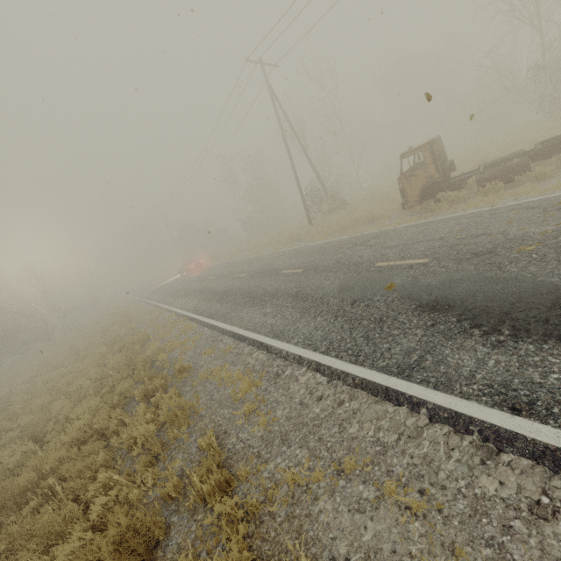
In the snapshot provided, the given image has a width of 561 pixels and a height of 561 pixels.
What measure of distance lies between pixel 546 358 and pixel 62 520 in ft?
24.6

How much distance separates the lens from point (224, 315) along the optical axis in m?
10.4

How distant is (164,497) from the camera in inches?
154

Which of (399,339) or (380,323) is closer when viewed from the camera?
(399,339)

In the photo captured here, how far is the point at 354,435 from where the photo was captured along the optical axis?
3596mm

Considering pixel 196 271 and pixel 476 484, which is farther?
pixel 196 271

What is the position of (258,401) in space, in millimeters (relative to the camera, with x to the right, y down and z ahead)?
(-407, 2213, 5113)

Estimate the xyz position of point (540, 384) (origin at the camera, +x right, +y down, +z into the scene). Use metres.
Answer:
(2.71, 1.08, 2.93)

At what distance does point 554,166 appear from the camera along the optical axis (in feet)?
29.2

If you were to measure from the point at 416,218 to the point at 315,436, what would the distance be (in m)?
9.61

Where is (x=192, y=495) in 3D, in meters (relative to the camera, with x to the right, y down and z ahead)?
(-1.15, 2.80, 3.65)

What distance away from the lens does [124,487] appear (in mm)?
4379

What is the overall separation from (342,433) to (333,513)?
3.09 feet

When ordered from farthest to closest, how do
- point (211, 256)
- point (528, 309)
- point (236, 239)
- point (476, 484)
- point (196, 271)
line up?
point (236, 239)
point (211, 256)
point (196, 271)
point (528, 309)
point (476, 484)

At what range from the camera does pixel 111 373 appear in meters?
9.62

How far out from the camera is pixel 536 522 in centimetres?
218

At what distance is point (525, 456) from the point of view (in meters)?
2.55

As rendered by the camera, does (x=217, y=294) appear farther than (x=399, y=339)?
Yes

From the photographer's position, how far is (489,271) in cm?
508

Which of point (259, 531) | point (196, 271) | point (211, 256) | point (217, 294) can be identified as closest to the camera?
point (259, 531)
